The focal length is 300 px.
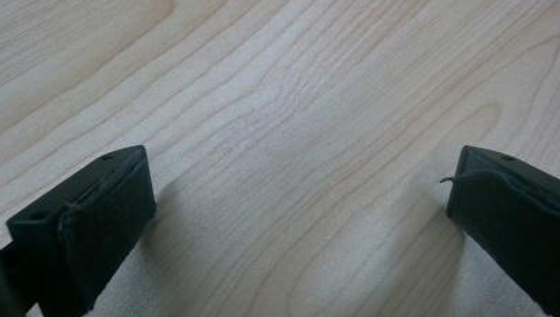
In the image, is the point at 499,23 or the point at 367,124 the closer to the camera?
the point at 367,124

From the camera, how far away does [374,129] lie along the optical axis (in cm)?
10.7

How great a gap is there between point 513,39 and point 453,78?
0.035 meters

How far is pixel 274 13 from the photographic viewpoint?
0.129 meters

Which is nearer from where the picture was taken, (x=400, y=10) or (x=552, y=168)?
(x=552, y=168)

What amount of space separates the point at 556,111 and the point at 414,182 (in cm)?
6.2

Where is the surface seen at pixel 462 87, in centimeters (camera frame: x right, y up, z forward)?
(6.9, 2.7, 11.5)

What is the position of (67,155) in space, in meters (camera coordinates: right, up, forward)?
(-0.071, 0.001, 0.100)

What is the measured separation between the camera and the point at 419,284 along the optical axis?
0.282 ft

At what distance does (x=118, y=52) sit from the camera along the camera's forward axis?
0.118 meters

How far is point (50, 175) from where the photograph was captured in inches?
3.82

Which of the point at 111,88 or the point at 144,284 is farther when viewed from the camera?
the point at 111,88

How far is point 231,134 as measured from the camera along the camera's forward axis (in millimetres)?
105

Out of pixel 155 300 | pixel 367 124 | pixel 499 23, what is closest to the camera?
pixel 155 300

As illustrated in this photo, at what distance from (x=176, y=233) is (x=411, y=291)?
0.070 metres

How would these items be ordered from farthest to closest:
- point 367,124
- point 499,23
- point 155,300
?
point 499,23 → point 367,124 → point 155,300

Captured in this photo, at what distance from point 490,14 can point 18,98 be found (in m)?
0.191

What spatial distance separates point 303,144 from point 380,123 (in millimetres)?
29

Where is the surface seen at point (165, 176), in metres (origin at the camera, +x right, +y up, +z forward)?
(-0.038, -0.006, 0.099)

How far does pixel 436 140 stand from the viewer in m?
0.105

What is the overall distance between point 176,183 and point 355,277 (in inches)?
2.44

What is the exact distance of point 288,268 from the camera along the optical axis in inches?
3.44

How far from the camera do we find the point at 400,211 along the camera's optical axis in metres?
0.095
